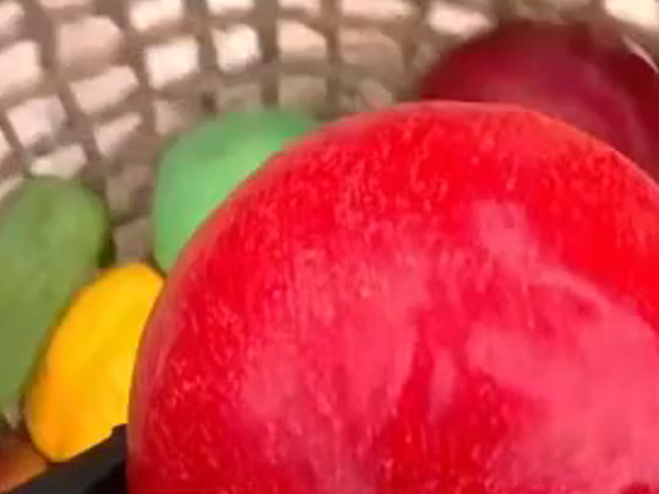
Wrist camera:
Ranking the surface at x=171, y=312 and the surface at x=142, y=3 by distance from the camera, which comes out farther?
The surface at x=142, y=3.
How far away from the viewer does the surface at x=103, y=329 sit? A rough figure will do.
25 cm.
Tell me how far it is between the surface at x=178, y=210 and the surface at x=171, y=312. A rough figure will do.
18 cm.
